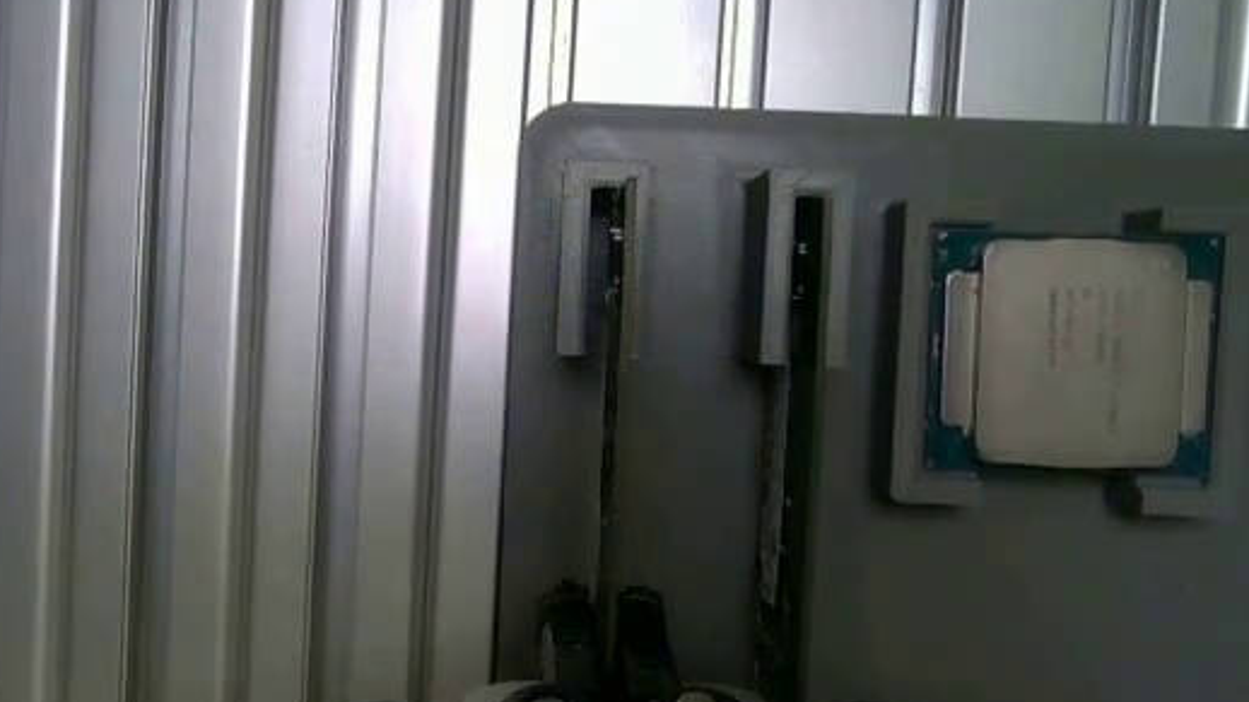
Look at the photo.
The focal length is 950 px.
**Depth estimate for the square silver processor socket, please. (Unit: mm) Leave out the unit.**
166

**Before the grasp: does the square silver processor socket fit within a 18 millimetres grip aperture?**
nope

